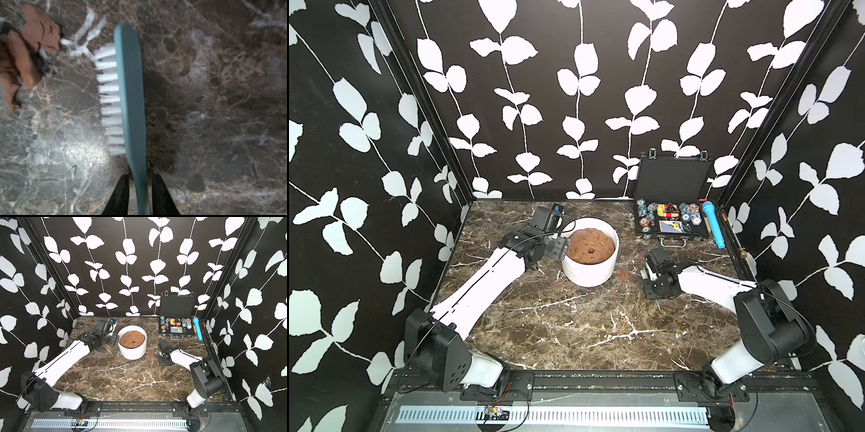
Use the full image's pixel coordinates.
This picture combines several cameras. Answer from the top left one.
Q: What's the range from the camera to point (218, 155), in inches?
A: about 4.1 inches
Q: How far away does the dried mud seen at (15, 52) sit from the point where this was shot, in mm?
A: about 80 millimetres
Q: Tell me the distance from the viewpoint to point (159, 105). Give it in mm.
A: about 95 millimetres
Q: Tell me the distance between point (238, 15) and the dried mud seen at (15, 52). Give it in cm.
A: about 15.7 centimetres
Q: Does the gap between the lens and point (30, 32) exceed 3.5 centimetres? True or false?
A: true
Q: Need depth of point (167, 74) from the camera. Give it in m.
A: about 0.092 metres
